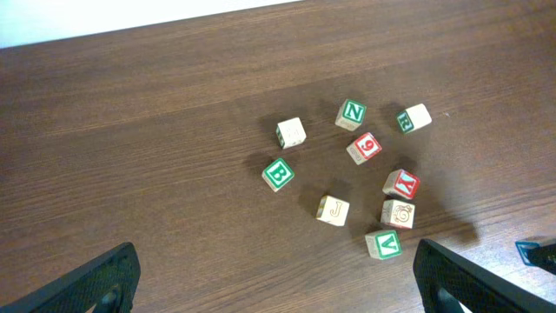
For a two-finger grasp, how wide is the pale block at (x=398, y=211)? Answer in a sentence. I'd put it at 38 mm.
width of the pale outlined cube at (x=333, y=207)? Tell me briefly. Best guess: 36 mm.
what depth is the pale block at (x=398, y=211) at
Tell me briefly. Estimated at 366 mm.
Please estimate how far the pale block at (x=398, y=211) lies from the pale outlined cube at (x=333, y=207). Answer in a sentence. That's roughly 88 mm.
